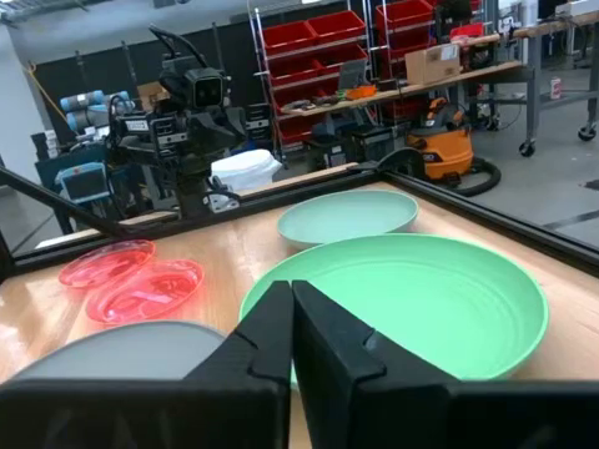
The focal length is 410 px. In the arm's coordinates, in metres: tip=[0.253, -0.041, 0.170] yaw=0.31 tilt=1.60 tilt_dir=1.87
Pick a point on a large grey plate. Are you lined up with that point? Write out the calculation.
Large grey plate: pixel (154, 349)
Spot straight below the gripper: below the picture
Gap right in the picture ≈ -0.142 m
Gap up in the picture ≈ 0.241 m
Picture right, in the arm's axes = (cos(yaw), sin(yaw)) = (cos(0.31), sin(0.31)) = (0.952, 0.305)
Picture up, in the arm's axes = (-sin(yaw), cos(yaw)) = (-0.305, 0.952)
Move = gap right * picture right + gap up * picture up = -0.142 * (0.952, 0.305) + 0.241 * (-0.305, 0.952) = (-0.209, 0.186) m
New position = tip + move = (0.253, -0.041) + (-0.209, 0.186) = (0.044, 0.145) m
Length of the move = sqrt((-0.209)^2 + 0.186^2) = 0.280 m
Lined up (within 0.02 m)? 0.280 >= 0.02, so no
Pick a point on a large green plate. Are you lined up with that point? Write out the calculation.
Large green plate: pixel (453, 301)
Spot straight below the gripper: below the picture
Gap right in the picture ≈ 0.143 m
Gap up in the picture ≈ 0.225 m
Picture right, in the arm's axes = (cos(yaw), sin(yaw)) = (cos(0.31), sin(0.31)) = (0.952, 0.305)
Picture up, in the arm's axes = (-sin(yaw), cos(yaw)) = (-0.305, 0.952)
Move = gap right * picture right + gap up * picture up = 0.143 * (0.952, 0.305) + 0.225 * (-0.305, 0.952) = (0.068, 0.258) m
New position = tip + move = (0.253, -0.041) + (0.068, 0.258) = (0.321, 0.217) m
Length of the move = sqrt(0.068^2 + 0.258^2) = 0.267 m
Lined up (within 0.02 m)? 0.267 >= 0.02, so no
